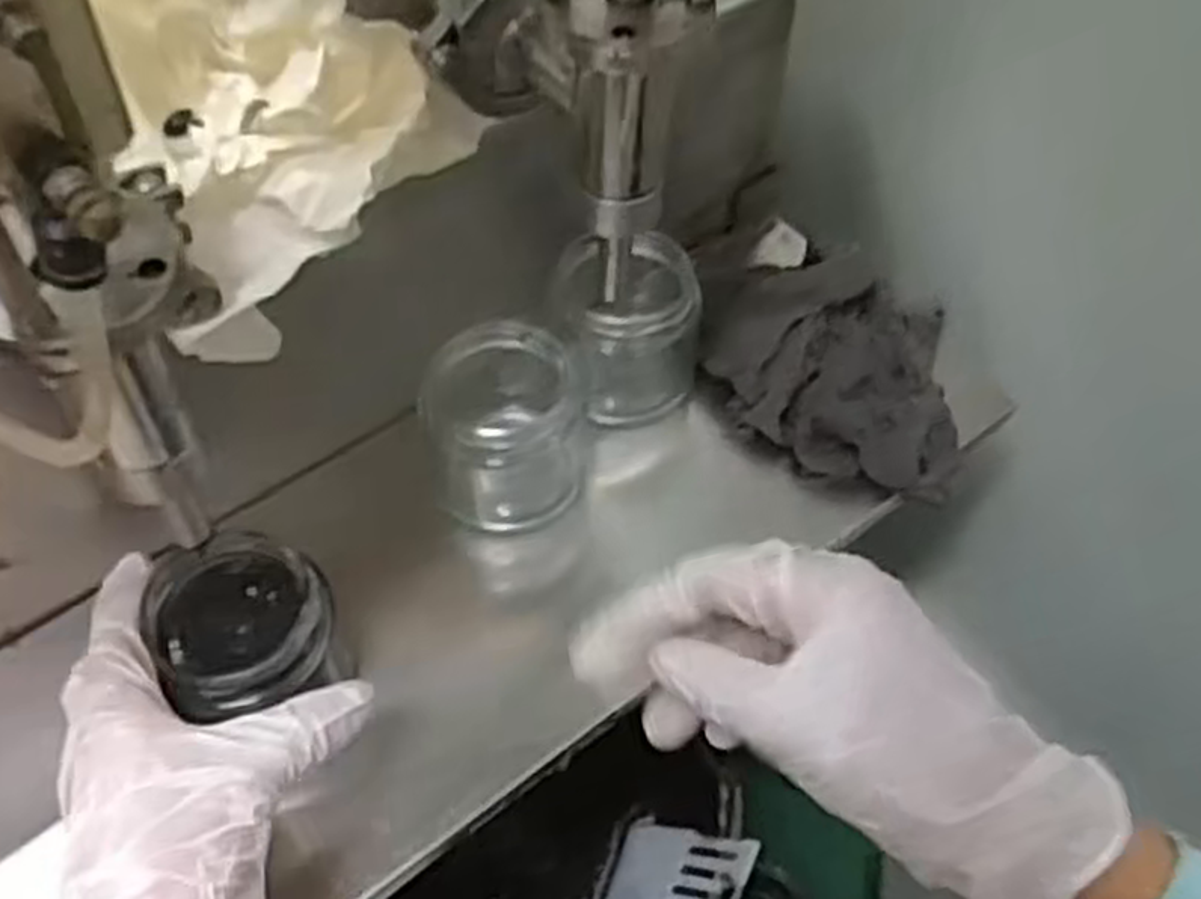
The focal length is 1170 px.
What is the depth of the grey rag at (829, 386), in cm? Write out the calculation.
Edges: (700, 364), (934, 364)
Physical size ~ 10.3 cm
Size in pixels = 934 - 700 = 234 px
Depth = focal length * physical size / size in pixels = 1170 * 10.3 / 234 = 51.5 cm
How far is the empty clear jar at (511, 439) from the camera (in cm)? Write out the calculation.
Edges: (503, 318), (503, 534)
Physical size ~ 9.1 cm
Size in pixels = 534 - 318 = 216 px
Depth = focal length * physical size / size in pixels = 1170 * 9.1 / 216 = 49.3 cm
